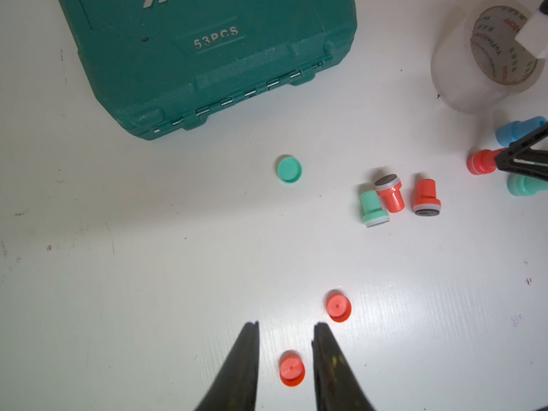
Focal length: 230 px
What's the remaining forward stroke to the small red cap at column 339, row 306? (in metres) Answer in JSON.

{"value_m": 0.112}

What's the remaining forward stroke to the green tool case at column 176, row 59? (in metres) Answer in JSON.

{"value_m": 0.162}

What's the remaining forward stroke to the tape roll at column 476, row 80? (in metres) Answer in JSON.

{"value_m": 0.206}

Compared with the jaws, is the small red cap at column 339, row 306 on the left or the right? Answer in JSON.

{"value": "right"}

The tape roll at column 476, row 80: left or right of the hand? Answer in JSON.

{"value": "right"}

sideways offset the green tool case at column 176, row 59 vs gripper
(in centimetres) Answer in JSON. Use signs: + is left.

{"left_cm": 9.2}

